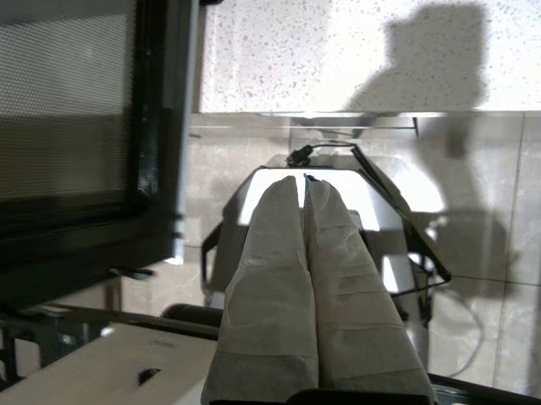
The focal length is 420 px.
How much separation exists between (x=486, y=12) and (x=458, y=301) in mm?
969

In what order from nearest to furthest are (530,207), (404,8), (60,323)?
(404,8) < (60,323) < (530,207)

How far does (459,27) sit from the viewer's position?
0.31 meters

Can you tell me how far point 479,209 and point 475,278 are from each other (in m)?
0.19

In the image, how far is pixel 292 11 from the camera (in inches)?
13.89

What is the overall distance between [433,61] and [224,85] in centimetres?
17.7

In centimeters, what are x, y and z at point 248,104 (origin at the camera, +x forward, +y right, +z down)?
(37.5, -2.0, -8.8)

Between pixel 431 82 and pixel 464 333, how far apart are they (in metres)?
1.01

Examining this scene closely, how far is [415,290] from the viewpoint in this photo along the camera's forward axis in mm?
887

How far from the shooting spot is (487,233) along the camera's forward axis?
3.524 feet

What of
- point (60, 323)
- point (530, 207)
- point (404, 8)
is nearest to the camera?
point (404, 8)

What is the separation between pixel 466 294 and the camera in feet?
3.63

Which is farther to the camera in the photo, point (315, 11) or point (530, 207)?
point (530, 207)

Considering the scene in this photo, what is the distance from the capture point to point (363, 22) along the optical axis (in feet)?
1.10

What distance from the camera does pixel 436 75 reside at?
323 mm

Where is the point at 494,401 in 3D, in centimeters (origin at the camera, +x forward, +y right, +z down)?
(36.0, 19.7, 17.5)

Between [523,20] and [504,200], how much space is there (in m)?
0.86

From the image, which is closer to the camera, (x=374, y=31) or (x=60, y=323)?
(x=374, y=31)

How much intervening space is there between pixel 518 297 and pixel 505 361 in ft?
0.61

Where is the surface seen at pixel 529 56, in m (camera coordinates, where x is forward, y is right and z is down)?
(0.302, 0.185, -0.104)

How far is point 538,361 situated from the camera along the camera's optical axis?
3.544 feet

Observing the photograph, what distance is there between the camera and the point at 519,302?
1066 mm

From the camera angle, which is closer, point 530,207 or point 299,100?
point 299,100
